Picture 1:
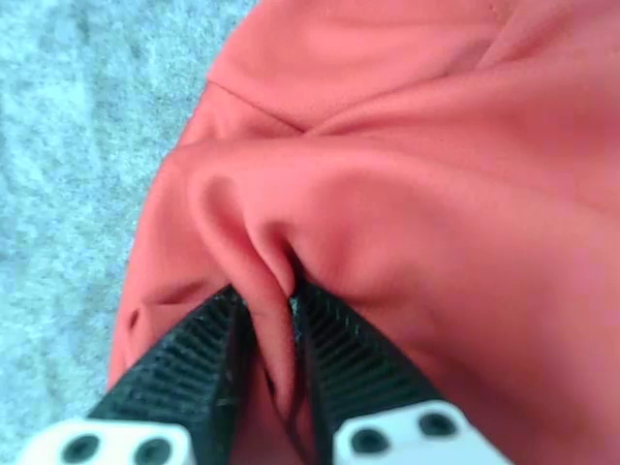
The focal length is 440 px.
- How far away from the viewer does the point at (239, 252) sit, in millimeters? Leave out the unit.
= 123
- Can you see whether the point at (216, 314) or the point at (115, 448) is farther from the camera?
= point at (216, 314)
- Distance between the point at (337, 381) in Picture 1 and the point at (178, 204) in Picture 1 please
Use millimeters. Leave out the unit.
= 66
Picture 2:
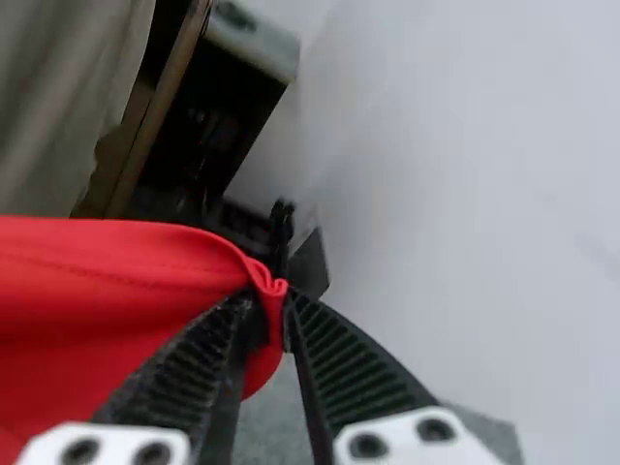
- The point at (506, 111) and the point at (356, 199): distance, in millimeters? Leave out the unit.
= 383
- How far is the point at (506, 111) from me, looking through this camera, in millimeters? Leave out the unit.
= 695
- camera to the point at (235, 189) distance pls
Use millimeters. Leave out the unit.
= 1441
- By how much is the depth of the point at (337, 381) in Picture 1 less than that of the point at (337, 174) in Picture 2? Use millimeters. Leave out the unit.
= 1026
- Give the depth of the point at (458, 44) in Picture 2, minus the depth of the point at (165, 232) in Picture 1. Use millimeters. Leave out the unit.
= 746
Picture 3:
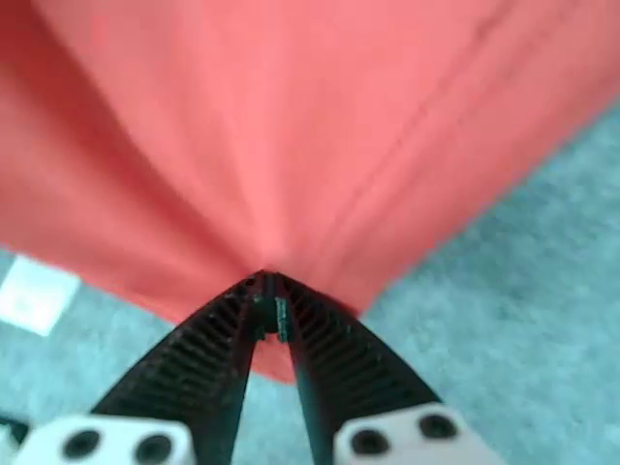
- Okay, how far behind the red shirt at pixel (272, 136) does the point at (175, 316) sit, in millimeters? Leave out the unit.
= 27
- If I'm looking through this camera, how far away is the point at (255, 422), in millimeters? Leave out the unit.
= 176
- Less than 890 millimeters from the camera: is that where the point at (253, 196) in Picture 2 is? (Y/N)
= N
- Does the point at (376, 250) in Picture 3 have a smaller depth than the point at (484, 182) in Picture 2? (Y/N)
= Y
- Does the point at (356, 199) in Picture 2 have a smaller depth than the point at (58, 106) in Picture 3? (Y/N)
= N
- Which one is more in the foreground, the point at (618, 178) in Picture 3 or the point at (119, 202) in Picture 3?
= point at (618, 178) in Picture 3
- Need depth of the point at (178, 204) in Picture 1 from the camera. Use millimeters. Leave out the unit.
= 124
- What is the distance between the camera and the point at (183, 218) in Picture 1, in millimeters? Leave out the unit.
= 125
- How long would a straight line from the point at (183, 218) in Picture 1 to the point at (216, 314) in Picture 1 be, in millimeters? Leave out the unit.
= 30
